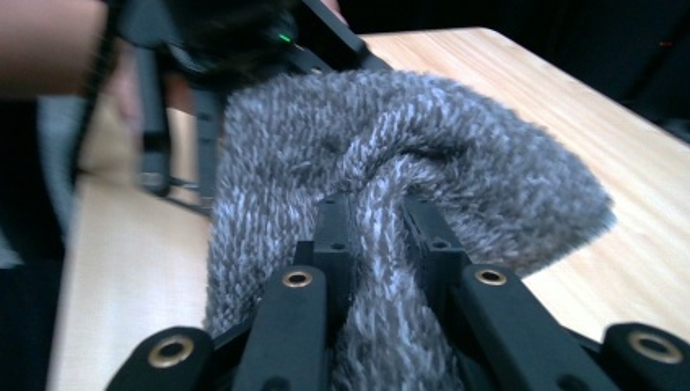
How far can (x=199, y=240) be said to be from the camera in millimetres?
249

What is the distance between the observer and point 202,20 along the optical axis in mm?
123

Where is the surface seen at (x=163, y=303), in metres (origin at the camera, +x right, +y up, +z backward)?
(-0.110, -0.066, -0.215)

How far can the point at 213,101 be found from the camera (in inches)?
5.40

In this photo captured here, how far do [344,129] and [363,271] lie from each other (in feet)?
0.13

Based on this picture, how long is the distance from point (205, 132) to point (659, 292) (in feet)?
1.04

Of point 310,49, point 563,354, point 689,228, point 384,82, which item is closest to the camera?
point 563,354

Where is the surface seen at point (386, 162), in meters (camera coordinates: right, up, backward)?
(0.011, 0.009, -0.096)

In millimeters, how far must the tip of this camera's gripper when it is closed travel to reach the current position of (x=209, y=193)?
60

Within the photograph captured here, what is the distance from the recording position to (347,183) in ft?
0.31

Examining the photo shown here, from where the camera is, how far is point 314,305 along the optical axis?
0.06 metres

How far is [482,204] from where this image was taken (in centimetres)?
9.4

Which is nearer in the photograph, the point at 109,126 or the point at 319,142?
the point at 319,142

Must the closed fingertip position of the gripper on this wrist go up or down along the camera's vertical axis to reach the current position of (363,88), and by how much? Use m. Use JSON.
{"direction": "up", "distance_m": 0.038}

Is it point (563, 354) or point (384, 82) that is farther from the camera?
point (384, 82)

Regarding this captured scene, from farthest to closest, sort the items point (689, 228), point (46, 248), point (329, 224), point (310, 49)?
point (46, 248), point (689, 228), point (310, 49), point (329, 224)

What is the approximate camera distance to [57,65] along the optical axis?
23.5cm

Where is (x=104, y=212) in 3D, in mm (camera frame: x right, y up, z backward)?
(-176, -13, -258)

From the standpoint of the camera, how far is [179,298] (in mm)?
218

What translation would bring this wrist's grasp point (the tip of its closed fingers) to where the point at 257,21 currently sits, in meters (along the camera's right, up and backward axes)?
(-0.041, 0.071, -0.019)

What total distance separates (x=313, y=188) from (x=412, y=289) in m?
0.04

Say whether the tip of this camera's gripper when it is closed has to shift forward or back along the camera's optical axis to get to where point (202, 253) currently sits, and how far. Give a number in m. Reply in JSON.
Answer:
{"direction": "forward", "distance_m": 0.130}

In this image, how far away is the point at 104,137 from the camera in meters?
0.32

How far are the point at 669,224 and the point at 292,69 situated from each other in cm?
34.9

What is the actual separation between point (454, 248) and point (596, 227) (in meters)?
0.05

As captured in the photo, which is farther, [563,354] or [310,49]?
[310,49]

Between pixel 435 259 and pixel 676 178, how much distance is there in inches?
16.47
